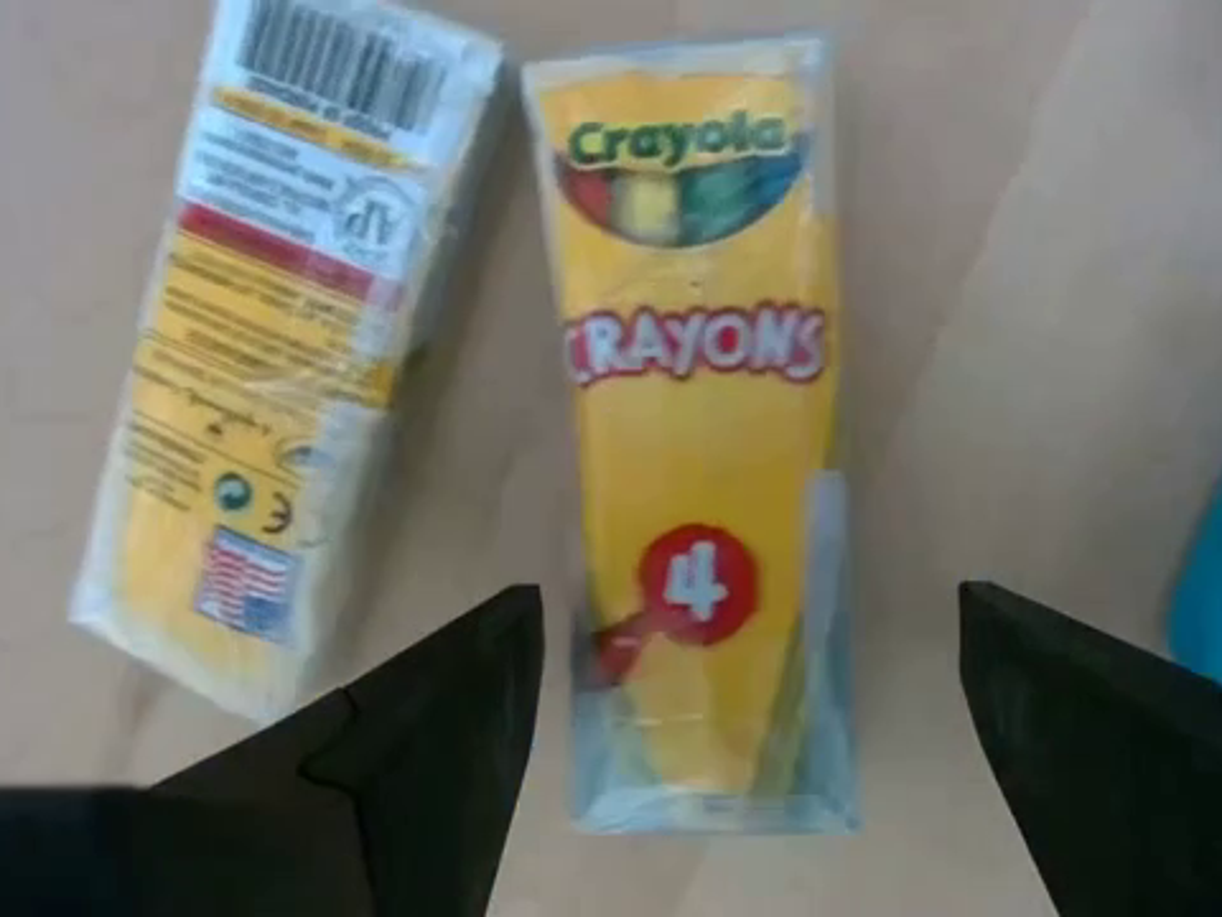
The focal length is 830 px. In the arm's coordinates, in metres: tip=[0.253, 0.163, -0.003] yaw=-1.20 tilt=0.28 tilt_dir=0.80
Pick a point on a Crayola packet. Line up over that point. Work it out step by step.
Crayola packet: pixel (693, 434)
Where the gripper would land: (744, 610)
Error right in the image ≈ -0.005 m
Error up in the image ≈ 0.025 m
Image right, in the arm's axes = (cos(yaw), sin(yaw)) = (cos(-1.20), sin(-1.20)) = (0.362, -0.932)
Image up, in the arm's axes = (-sin(yaw), cos(yaw)) = (0.932, 0.362)
Move = error right · image right + error up · image up = -0.005 · (0.362, -0.932) + 0.025 · (0.932, 0.362) = (0.021, 0.014) m
Goal = tip + move = (0.253, 0.163) + (0.021, 0.014) = (0.274, 0.177) m
Distance to move = √(0.021² + 0.014²) = 0.025 m
Lined up already (within 0.02 m)? 0.025 ≥ 0.02, so no
